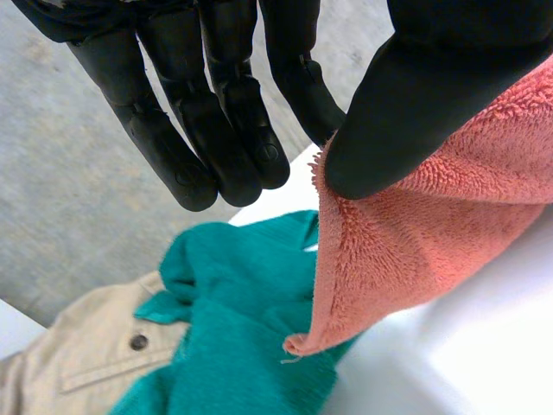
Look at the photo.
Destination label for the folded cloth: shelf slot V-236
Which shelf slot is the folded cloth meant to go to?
The folded cloth goes to shelf slot V-236.
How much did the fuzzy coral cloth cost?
Can't tell from the photo
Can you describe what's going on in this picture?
A black robotic hand pinches a fuzzy coral cloth, with teal and beige fabric below it and a grey floor in the background.
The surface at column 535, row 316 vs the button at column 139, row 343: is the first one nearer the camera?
Yes
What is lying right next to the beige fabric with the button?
A teal cloth
